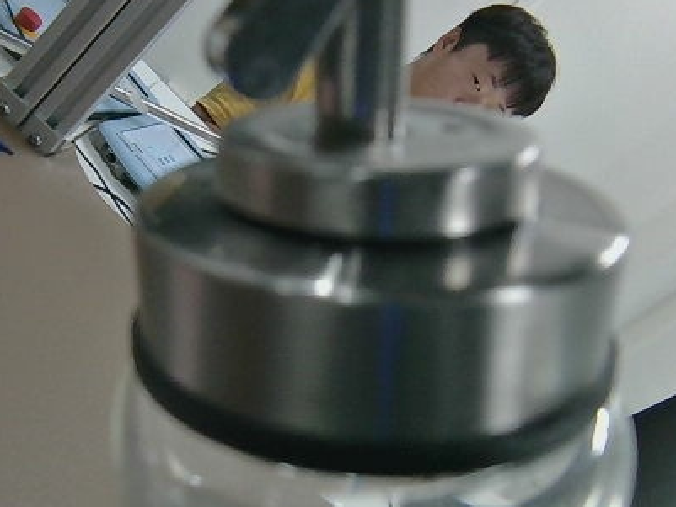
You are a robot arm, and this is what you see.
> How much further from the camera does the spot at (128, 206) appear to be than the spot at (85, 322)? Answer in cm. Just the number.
37.3
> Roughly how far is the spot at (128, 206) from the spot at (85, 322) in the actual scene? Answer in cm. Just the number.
39.3
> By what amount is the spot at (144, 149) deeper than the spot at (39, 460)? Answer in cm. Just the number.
57.7
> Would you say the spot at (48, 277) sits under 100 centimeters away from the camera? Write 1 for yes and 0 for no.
1
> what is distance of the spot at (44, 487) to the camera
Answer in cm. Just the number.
39.0
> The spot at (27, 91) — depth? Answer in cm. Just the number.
58.3
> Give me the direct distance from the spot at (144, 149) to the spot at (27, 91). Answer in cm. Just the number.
39.4
